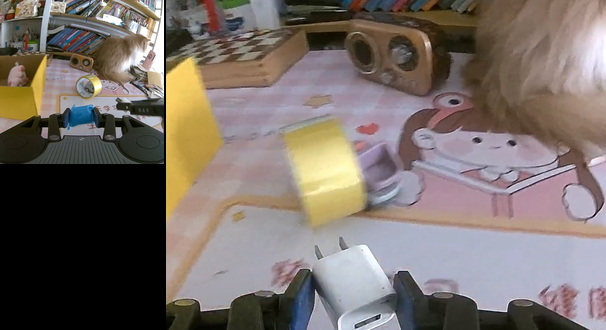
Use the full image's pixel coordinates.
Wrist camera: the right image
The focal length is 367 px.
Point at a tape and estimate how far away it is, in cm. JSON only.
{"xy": [329, 170], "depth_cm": 24.2}
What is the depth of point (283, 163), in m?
0.370
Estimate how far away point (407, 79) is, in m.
0.425
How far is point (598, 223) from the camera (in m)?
0.253
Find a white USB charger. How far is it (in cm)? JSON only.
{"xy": [358, 290], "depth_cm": 12.5}
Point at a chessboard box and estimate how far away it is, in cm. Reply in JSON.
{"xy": [248, 56], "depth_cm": 51.1}
